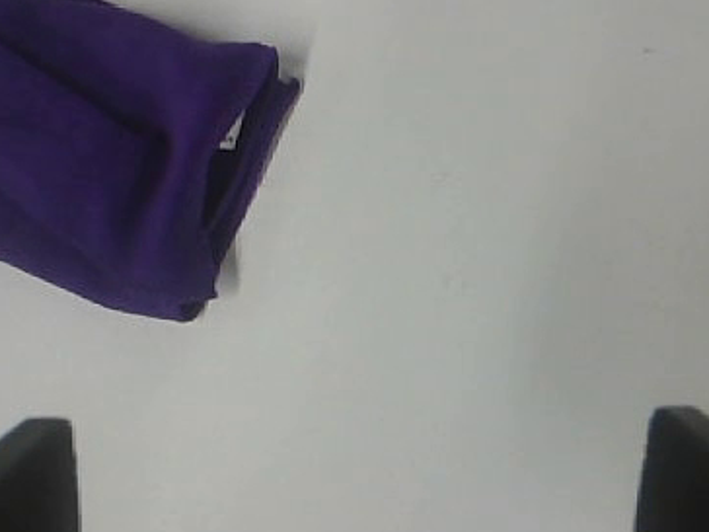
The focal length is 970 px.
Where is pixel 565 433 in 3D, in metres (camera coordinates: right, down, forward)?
(0.076, 0.060, 0.352)

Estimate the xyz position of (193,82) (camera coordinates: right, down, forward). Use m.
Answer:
(-0.060, -0.069, 0.364)

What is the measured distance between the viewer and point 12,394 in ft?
1.232

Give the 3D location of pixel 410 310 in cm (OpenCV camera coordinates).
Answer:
(2.0, 1.6, 36.0)

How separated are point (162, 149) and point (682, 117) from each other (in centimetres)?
19.1

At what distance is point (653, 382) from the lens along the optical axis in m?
0.349

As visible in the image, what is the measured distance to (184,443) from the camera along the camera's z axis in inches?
14.48

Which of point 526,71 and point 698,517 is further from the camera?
point 526,71

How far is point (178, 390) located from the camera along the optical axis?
36.9 cm

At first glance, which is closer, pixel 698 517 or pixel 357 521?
pixel 698 517

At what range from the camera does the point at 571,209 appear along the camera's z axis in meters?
0.354

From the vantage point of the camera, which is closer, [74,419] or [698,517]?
[698,517]

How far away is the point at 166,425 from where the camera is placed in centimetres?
36.9

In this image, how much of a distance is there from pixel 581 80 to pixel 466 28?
0.047 meters

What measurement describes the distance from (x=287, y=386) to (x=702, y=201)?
0.165 metres

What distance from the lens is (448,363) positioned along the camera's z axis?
35.8 centimetres

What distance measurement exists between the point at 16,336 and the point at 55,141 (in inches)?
3.00

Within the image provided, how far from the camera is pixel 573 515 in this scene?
1.150 feet

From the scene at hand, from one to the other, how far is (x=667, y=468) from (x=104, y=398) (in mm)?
292

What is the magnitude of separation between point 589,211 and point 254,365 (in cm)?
13.6

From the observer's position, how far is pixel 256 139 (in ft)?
1.195
